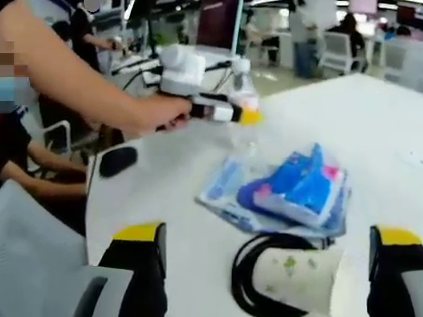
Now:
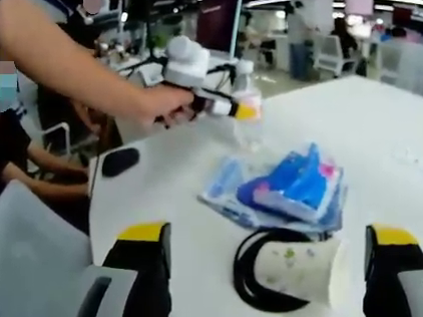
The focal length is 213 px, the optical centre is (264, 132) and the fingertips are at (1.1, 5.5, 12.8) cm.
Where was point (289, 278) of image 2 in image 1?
[289, 288]
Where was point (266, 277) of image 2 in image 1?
[265, 286]
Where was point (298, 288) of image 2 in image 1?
[298, 299]
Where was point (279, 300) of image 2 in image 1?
[278, 309]
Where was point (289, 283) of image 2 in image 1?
[289, 293]
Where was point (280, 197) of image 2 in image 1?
[281, 200]
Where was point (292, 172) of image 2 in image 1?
[294, 173]
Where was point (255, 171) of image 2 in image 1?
[256, 172]
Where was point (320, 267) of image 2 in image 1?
[322, 278]
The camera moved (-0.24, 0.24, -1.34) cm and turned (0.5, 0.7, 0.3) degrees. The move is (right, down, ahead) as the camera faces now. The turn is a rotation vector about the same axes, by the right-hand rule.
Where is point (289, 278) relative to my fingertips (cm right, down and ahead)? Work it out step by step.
In image 1: (289, 288)
Lens distortion: too large to triangulate
Depth ≈ 15.3 cm
Right of the camera ≈ 2.2 cm
Down from the camera ≈ 12.8 cm
Offset = (right, down, depth) - fingertips = (2.2, 12.8, 15.3) - (1.1, 5.5, 12.8) = (1.1, 7.3, 2.5) cm
Between the fingers? no
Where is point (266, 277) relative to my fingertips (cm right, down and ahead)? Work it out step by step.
In image 1: (265, 286)
Lens distortion: too large to triangulate
Depth ≈ 16.8 cm
Right of the camera ≈ 0.2 cm
Down from the camera ≈ 13.8 cm
Offset = (right, down, depth) - fingertips = (0.2, 13.8, 16.8) - (1.1, 5.5, 12.8) = (-0.9, 8.3, 4.0) cm
Between the fingers? no
